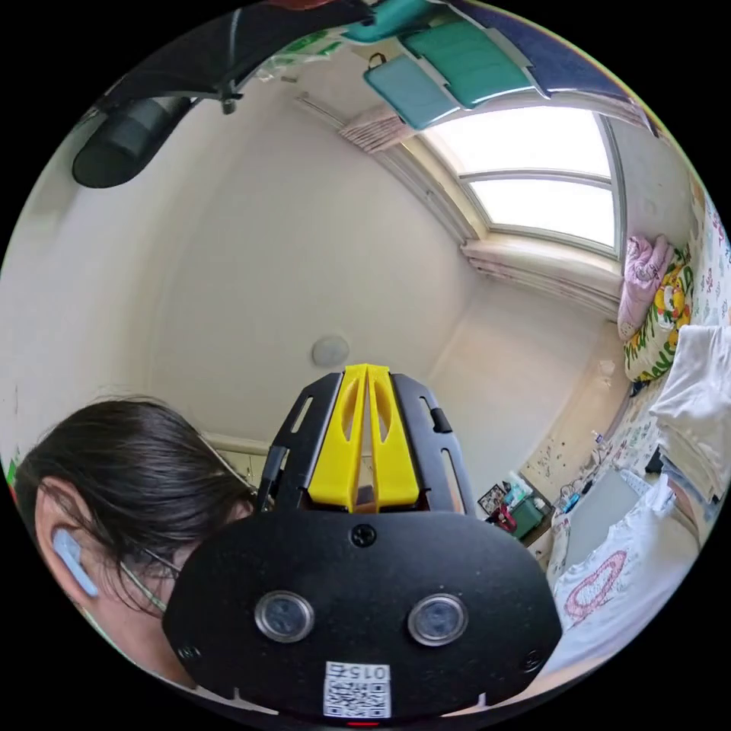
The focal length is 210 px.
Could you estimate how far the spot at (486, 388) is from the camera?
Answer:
Roughly 4.27 meters
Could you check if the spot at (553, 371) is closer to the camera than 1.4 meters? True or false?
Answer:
False
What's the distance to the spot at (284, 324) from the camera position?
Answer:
Roughly 3.19 meters
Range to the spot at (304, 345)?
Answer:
Roughly 3.54 meters
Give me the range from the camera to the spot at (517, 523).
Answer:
Roughly 2.58 meters
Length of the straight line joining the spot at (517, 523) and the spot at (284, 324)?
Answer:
Roughly 5.16 meters
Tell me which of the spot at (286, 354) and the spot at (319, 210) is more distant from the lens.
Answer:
The spot at (286, 354)
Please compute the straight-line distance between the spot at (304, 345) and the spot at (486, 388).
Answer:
Roughly 3.83 meters
